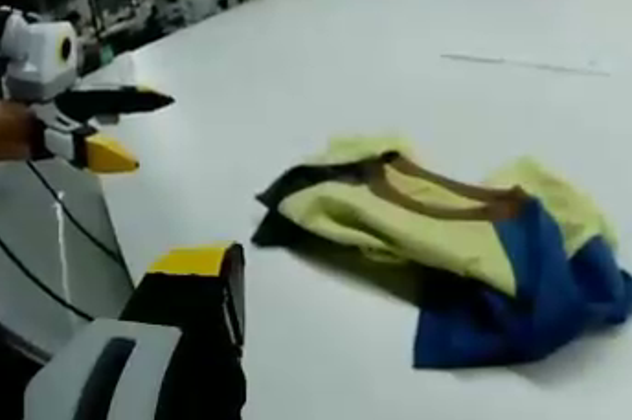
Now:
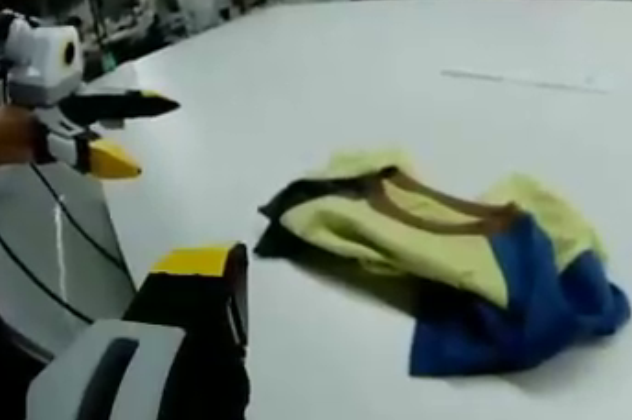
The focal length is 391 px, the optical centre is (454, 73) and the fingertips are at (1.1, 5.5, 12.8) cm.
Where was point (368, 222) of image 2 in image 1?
[369, 208]
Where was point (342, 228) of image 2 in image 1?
[342, 215]
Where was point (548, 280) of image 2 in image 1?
[556, 266]
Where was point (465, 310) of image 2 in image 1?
[471, 299]
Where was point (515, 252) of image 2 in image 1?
[522, 237]
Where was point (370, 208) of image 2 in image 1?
[371, 193]
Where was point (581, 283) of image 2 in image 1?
[591, 269]
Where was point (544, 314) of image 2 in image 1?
[553, 301]
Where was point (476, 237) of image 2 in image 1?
[481, 223]
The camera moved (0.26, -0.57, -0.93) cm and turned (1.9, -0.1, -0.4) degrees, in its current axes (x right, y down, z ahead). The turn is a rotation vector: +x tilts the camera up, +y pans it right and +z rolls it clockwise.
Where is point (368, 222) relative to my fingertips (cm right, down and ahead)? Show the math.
Match in image 1: (369, 208)
Lens distortion: small
Without the rotation = (369, 208) rotated by (-1.9, 0.1, 0.4) degrees = (368, 222)
Parallax in x = 368 - 368 = 0 px, too small to triangulate
Estimated depth: about 27.5 cm
Right of the camera: about -6.5 cm
Down from the camera: about 11.3 cm
From the fingertips = (right, down, depth) - fingertips = (-6.5, 11.3, 27.5) - (1.1, 5.5, 12.8) = (-7.6, 5.8, 14.7) cm
If I closed now, would that point be between the fingertips? no
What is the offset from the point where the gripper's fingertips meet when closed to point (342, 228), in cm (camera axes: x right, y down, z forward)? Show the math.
Match in image 1: (342, 215)
Lens distortion: too large to triangulate
Estimated depth: about 28.1 cm
Right of the camera: about -8.8 cm
Down from the camera: about 12.1 cm
From the fingertips = (right, down, depth) - fingertips = (-8.8, 12.1, 28.1) - (1.1, 5.5, 12.8) = (-9.9, 6.6, 15.3) cm
If I closed now, would that point be between the fingertips? no
